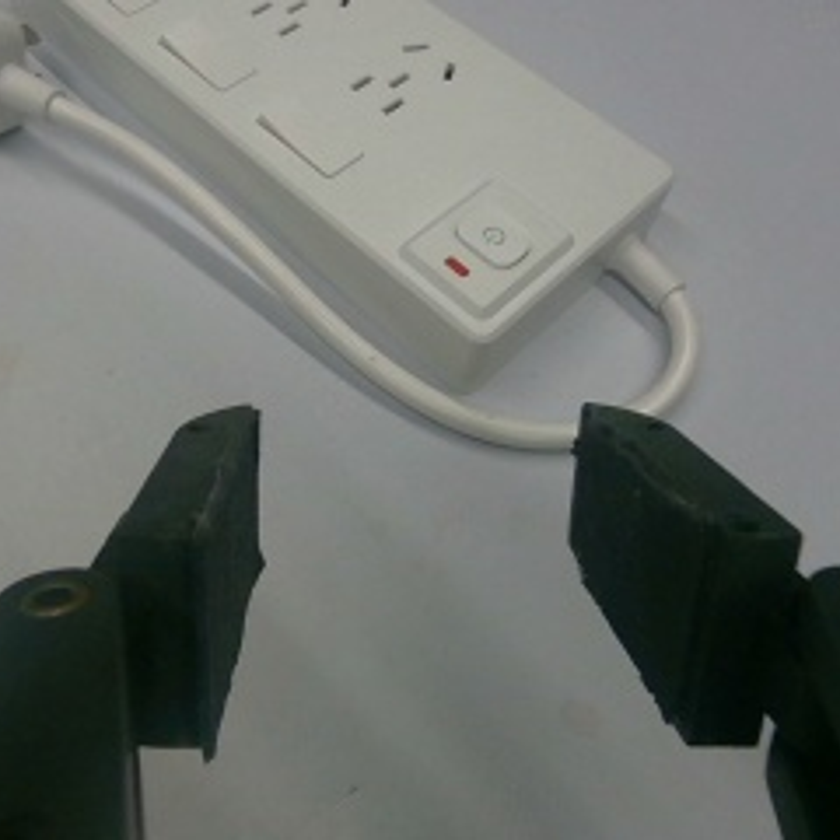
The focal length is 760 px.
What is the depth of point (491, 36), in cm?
27.1
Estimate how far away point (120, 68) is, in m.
0.229
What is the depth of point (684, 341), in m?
0.202
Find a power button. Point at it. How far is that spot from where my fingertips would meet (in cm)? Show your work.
Where the fingertips would meet: pixel (408, 463), depth: about 11.2 cm
Power button: pixel (495, 236), depth: about 19.2 cm
Forward = object depth - fingertip depth = 19.2 - 11.2 = 8.0 cm
Right of the fingertips: about 2.8 cm
Down from the fingertips: about -5.3 cm
Straight-line distance = sqrt(forward^2 + right^2 + down^2) = sqrt(8.0^2 + 2.8^2 + (-5.3)^2) = 10.0 cm
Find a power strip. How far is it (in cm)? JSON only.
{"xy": [439, 183], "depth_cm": 20.3}
